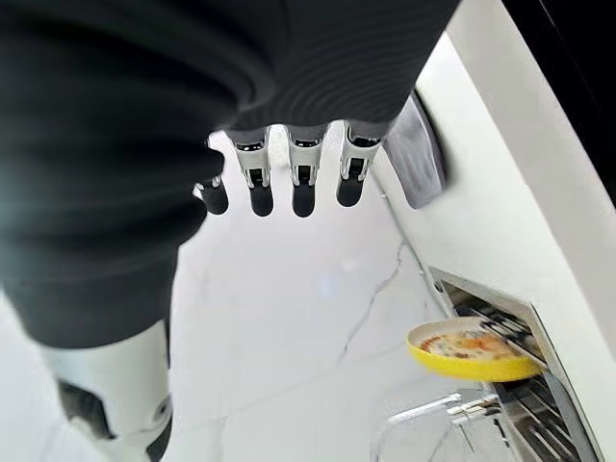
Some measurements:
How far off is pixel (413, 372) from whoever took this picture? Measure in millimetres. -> approximately 594 millimetres
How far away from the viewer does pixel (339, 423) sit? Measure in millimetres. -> approximately 586 millimetres
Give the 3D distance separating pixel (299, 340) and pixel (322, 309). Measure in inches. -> approximately 3.1 inches
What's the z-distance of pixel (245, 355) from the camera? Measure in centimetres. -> approximately 61.7 centimetres
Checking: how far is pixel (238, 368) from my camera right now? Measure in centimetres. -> approximately 61.3 centimetres
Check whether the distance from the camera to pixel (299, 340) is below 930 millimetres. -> yes
